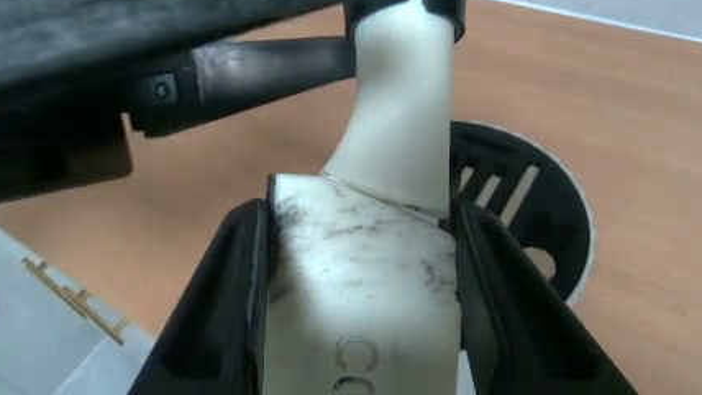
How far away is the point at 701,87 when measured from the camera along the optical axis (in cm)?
63.3

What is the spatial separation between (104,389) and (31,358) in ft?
0.663

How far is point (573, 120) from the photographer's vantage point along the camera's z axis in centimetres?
62.7

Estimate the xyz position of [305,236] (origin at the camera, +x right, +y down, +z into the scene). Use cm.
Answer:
(-1.2, 1.0, 13.6)

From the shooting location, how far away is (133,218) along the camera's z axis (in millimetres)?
611

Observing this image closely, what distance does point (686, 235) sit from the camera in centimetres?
50.8

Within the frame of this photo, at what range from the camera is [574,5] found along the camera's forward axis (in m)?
0.685

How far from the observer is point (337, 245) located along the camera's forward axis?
135 mm

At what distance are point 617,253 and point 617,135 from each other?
161 millimetres

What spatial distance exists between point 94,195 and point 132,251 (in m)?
0.119

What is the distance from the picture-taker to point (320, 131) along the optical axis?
2.196ft

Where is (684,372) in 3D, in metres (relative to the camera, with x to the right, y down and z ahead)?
(0.262, 0.139, 0.423)

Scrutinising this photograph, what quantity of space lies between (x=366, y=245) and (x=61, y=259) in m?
0.560

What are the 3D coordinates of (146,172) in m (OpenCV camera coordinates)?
(-0.258, -0.030, 0.659)

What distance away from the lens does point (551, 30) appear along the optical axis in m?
0.708

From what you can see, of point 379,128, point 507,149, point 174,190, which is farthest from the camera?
point 174,190

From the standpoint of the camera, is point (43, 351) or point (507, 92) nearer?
point (507, 92)

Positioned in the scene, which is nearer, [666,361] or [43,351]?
[666,361]

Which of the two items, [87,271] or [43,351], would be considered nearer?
[87,271]

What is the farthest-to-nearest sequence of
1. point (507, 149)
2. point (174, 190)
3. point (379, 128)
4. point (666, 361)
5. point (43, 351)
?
point (43, 351), point (174, 190), point (666, 361), point (507, 149), point (379, 128)

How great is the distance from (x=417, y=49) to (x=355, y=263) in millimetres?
59

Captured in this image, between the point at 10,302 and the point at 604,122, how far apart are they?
114.5 centimetres

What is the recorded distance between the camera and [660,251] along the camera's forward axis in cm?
50.0
